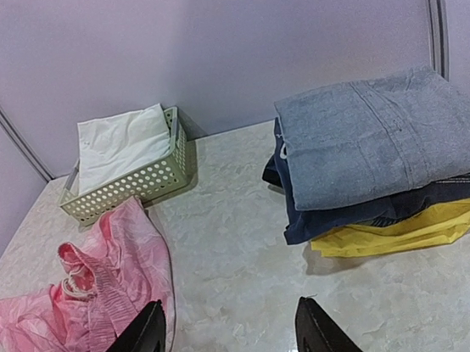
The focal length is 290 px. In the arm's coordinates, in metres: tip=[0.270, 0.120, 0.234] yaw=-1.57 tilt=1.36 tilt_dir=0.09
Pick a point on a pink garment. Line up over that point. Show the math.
Pink garment: at (62, 326)
Going straight down, the gripper lands: below the picture
Offset right in the picture ≈ -0.339 m
Offset up in the picture ≈ 0.081 m
Picture right, in the arm's axes = (cos(yaw), sin(yaw)) = (cos(-1.57), sin(-1.57)) = (0.001, -1.000)
Picture up, in the arm's axes = (-sin(yaw), cos(yaw)) = (1.000, 0.001)
Move = offset right × picture right + offset up × picture up = -0.339 × (0.001, -1.000) + 0.081 × (1.000, 0.001) = (0.081, 0.339) m
Target = tip + move = (0.270, 0.120) + (0.081, 0.339) = (0.351, 0.459) m
Length of the move = √(0.081² + 0.339²) = 0.349 m
Lined up to begin with (within 0.02 m)? 0.349 ≥ 0.02, so no
